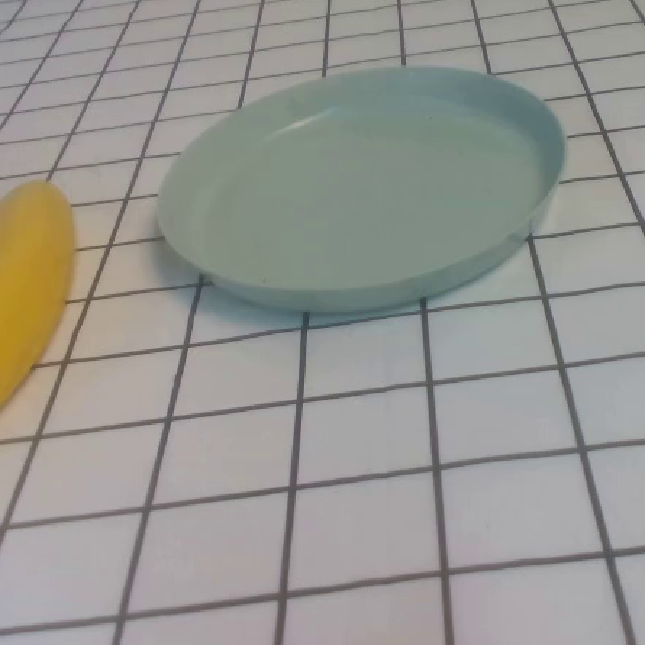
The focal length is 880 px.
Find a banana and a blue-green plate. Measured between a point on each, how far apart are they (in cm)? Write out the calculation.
Banana: at (31, 221), depth ≈ 37.8 cm
Blue-green plate: at (370, 189), depth ≈ 41.8 cm
Gap across the image ≈ 14.2 cm
Depth gap = 41.8 − 37.8 = 4.0 cm
Total distance = √(gap across the image² + depth gap²) = √(14.2² + 4.0²) = 14.8 cm
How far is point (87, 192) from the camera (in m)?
0.457
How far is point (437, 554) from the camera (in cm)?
27.0
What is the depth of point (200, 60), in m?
0.568
